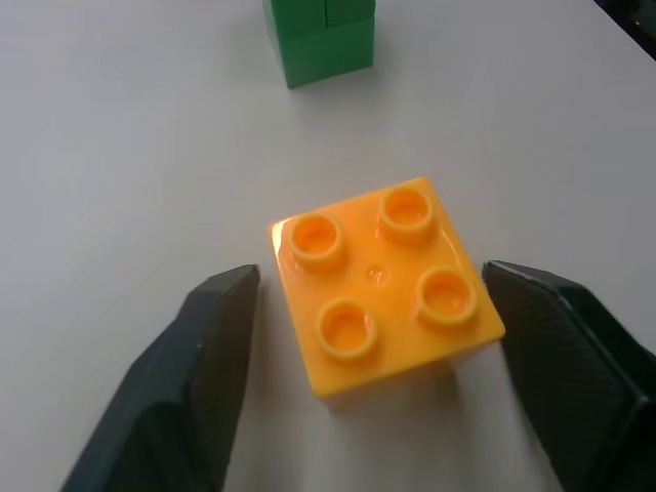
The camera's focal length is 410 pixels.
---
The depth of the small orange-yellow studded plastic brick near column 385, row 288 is 8cm.
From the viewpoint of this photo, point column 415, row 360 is 7cm away.
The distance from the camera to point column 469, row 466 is 8cm.
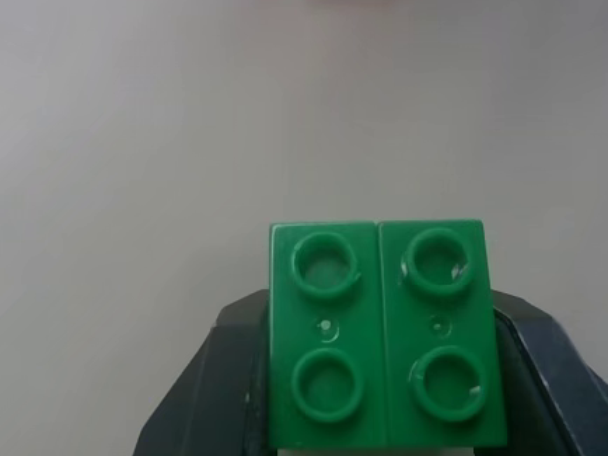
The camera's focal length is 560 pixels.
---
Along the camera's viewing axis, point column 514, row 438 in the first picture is 8cm out.
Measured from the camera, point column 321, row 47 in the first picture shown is 12cm away.
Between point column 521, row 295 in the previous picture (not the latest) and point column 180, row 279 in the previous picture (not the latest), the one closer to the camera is point column 521, row 295 in the previous picture (not the latest).
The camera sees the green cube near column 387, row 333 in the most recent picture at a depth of 8cm.
